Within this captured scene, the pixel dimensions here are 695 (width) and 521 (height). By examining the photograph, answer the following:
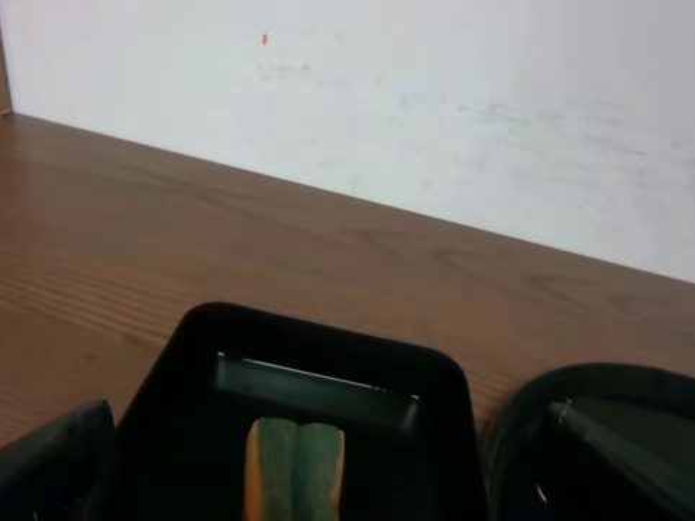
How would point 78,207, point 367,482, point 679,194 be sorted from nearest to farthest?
point 367,482 → point 78,207 → point 679,194

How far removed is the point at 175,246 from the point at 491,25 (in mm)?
390

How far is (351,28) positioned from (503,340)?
36.0 centimetres

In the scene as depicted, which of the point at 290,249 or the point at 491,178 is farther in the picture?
the point at 491,178

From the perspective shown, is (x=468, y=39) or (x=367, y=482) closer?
(x=367, y=482)

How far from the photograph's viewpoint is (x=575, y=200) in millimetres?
568

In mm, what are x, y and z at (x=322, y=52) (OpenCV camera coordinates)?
(-29, -233, 525)

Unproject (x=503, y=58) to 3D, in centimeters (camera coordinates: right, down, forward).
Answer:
(16.4, -21.4, 50.3)

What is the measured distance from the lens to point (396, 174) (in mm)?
583

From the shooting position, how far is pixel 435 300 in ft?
1.48

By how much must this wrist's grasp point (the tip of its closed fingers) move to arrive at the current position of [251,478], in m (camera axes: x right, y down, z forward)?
(-0.043, 0.076, 0.138)

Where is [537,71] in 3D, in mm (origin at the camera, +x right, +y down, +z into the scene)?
(201, -200, 505)

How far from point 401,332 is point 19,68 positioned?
1.939 feet

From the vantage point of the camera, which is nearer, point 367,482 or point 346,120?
point 367,482

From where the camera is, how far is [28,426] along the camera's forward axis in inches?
10.06

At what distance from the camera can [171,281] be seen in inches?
15.49

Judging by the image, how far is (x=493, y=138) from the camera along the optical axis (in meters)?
0.55

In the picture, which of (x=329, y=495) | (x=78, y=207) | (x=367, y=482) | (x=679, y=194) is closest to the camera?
(x=329, y=495)

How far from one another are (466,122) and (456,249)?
145mm

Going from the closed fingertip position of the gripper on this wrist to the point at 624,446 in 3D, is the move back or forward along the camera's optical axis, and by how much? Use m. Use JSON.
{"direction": "back", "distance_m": 0.020}

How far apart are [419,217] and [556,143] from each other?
17.8cm

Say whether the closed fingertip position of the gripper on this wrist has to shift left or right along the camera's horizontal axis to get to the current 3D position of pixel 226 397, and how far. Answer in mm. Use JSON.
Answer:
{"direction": "left", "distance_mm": 74}

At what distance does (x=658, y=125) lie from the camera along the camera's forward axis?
0.52 m

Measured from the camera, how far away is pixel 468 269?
0.52m

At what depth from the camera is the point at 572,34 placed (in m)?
0.48

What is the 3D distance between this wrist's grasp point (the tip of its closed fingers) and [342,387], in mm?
244

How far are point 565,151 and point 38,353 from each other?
54.4 centimetres
